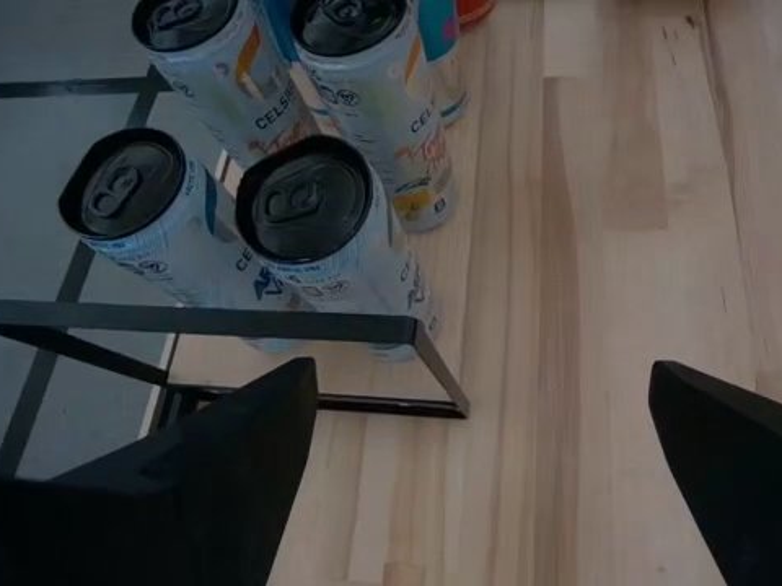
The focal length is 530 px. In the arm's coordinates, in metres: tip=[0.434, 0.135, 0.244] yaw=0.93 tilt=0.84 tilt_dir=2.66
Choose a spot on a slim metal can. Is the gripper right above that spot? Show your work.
Slim metal can: pixel (206, 38)
Spot straight below the gripper: (541, 509)
Gap right in the picture: about -0.131 m
Gap up in the picture: about 0.186 m
Picture right, in the arm's axes = (cos(yaw), sin(yaw)) = (cos(0.93), sin(0.93)) = (0.598, 0.802)
Picture up, in the arm's axes = (-sin(yaw), cos(yaw)) = (-0.802, 0.598)
Move = gap right * picture right + gap up * picture up = -0.131 * (0.598, 0.802) + 0.186 * (-0.802, 0.598) = (-0.228, 0.006) m
Goal = tip + move = (0.434, 0.135) + (-0.228, 0.006) = (0.206, 0.141) m
Length of the move = sqrt((-0.228)^2 + 0.006^2) = 0.228 m
Lined up (within 0.02 m)? 0.228 >= 0.02, so no
